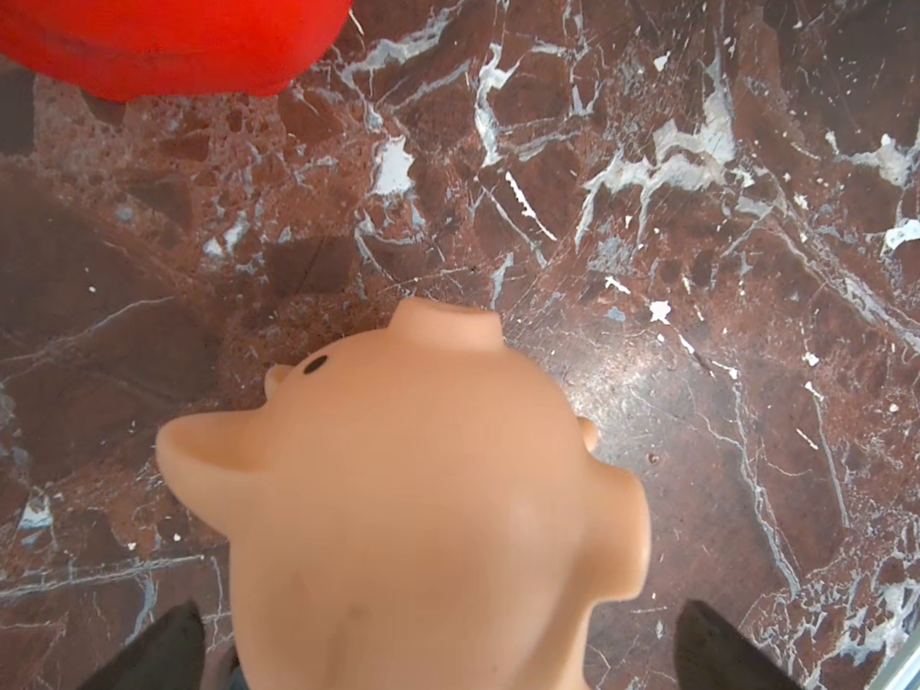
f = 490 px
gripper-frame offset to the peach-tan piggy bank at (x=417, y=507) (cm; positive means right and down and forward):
-0.4, -1.4, 1.6
